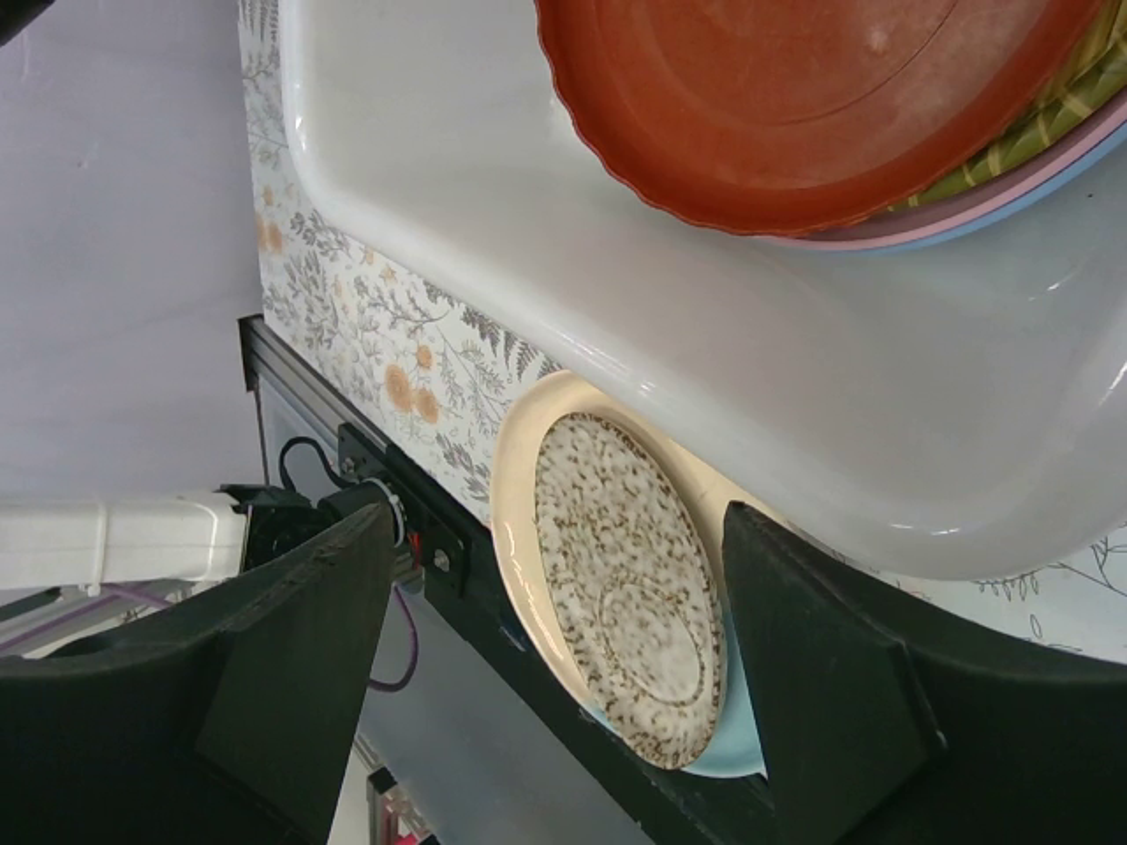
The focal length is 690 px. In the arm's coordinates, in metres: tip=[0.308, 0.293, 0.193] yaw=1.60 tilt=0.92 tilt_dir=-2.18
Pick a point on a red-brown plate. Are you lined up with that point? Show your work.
Red-brown plate: pixel (749, 115)
Where the gripper would land if lowered vertically: (694, 456)
Error right in the image: about -0.047 m, after correcting for the viewing angle (in raw pixels, the point is right of the landing spot)
Error up in the image: about 0.085 m
Image right, in the arm's axes = (cos(yaw), sin(yaw)) = (cos(1.60), sin(1.60)) = (-0.029, 1.000)
Image up, in the arm's axes = (-sin(yaw), cos(yaw)) = (-1.000, -0.029)
Move = error right * image right + error up * image up = -0.047 * (-0.029, 1.000) + 0.085 * (-1.000, -0.029) = (-0.084, -0.049) m
Target = tip + move = (0.308, 0.293) + (-0.084, -0.049) = (0.224, 0.244) m
Distance to move = sqrt((-0.084)^2 + (-0.049)^2) = 0.097 m
Lined up (within 0.02 m)? 0.097 >= 0.02, so no
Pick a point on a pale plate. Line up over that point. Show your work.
Pale plate: pixel (733, 756)
Where the gripper would land if lowered vertically: (694, 456)
Error right in the image: about -0.024 m, after correcting for the viewing angle (in raw pixels, the point is right of the landing spot)
Error up in the image: about -0.183 m
Image right, in the arm's axes = (cos(yaw), sin(yaw)) = (cos(1.60), sin(1.60)) = (-0.029, 1.000)
Image up, in the arm's axes = (-sin(yaw), cos(yaw)) = (-1.000, -0.029)
Move = error right * image right + error up * image up = -0.024 * (-0.029, 1.000) + (-0.183) * (-1.000, -0.029) = (0.184, -0.019) m
Target = tip + move = (0.308, 0.293) + (0.184, -0.019) = (0.492, 0.274) m
Distance to move = sqrt(0.184^2 + (-0.019)^2) = 0.185 m
Lined up to begin with (within 0.02 m)? 0.185 >= 0.02, so no
